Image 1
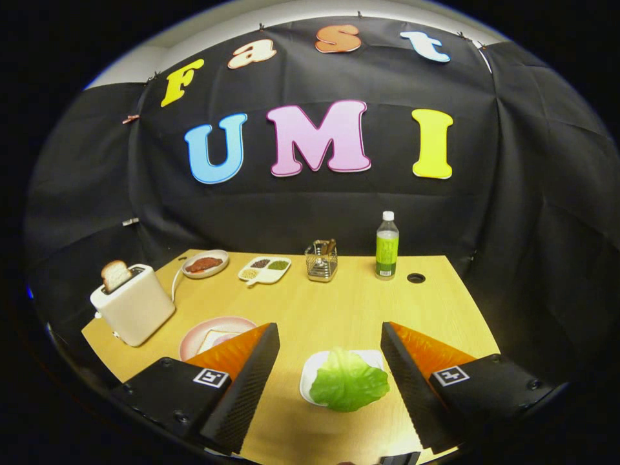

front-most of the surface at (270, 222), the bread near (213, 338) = the bread near (213, 338)
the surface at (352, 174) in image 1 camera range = 28.5 inches
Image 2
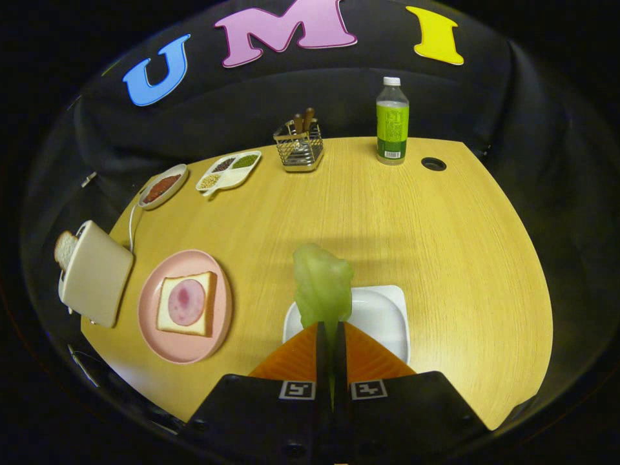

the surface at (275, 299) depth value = 10.3 inches
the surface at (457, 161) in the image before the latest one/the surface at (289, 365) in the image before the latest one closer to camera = the surface at (289, 365) in the image before the latest one
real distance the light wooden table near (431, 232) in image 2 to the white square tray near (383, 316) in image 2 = 6.3 inches
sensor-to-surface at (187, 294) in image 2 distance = 10.1 inches
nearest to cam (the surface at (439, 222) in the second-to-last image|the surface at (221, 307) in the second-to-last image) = the surface at (221, 307) in the second-to-last image
